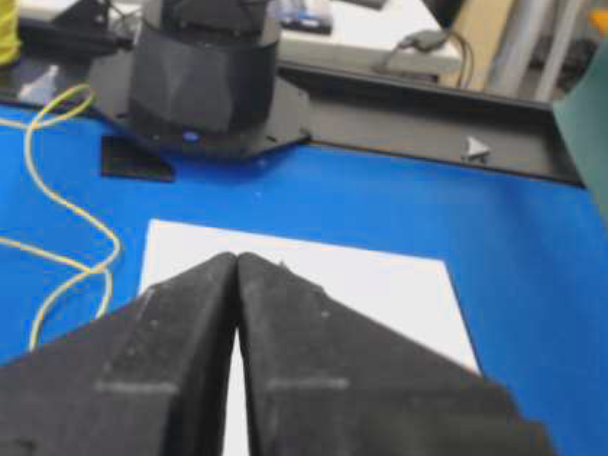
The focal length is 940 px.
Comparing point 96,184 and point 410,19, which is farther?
point 410,19

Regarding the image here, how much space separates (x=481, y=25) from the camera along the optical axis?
7.723 ft

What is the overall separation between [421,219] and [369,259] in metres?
0.087

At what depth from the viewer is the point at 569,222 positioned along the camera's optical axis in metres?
0.796

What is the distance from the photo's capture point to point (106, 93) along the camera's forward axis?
79.4cm

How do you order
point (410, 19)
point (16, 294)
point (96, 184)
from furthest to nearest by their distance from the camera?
point (410, 19) > point (96, 184) > point (16, 294)

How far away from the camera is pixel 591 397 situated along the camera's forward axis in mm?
596

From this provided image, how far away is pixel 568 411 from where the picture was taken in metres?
0.579

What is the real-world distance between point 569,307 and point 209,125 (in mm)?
310

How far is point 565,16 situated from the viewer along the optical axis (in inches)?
93.27

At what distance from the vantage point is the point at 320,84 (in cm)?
94.6

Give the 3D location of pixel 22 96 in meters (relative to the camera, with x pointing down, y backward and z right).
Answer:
(-0.116, -0.814, -0.247)

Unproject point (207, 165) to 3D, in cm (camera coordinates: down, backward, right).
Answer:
(-5.1, -76.5, -7.8)

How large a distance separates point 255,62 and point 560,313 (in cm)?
30.0

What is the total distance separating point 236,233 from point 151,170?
104 millimetres

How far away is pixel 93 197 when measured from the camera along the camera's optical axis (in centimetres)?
68.9

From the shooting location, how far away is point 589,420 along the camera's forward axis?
57.6 cm

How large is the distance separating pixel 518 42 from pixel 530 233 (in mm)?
1719

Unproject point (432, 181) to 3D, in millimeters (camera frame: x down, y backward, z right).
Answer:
(-40, -814, 109)

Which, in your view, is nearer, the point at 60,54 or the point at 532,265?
the point at 532,265

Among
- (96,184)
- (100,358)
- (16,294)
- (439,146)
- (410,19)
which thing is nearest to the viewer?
(100,358)

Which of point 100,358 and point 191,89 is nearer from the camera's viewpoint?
point 100,358

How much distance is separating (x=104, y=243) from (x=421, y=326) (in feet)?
0.727
